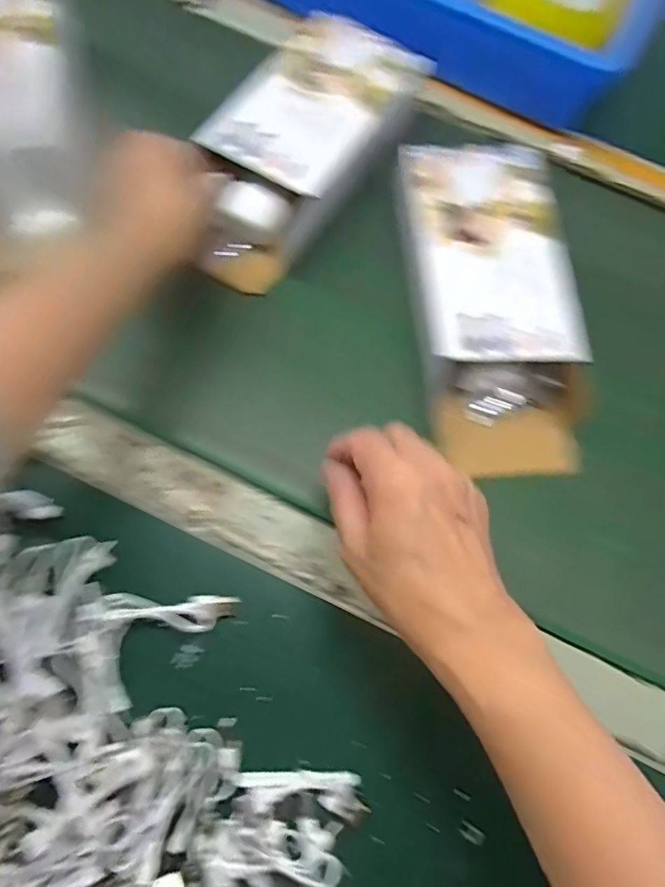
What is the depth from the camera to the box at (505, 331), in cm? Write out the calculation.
Edge pixels: (471, 144), (524, 477)
Actual size parallel to the image plane ≈ 25.3 cm
Size in the image = √((524 − 471)² + (477 − 144)²) = 337 px
Focal length ≈ 550 px
Distance = focal length × actual size ÷ size in the image = 550 × 25.3 ÷ 337 = 41.3 cm
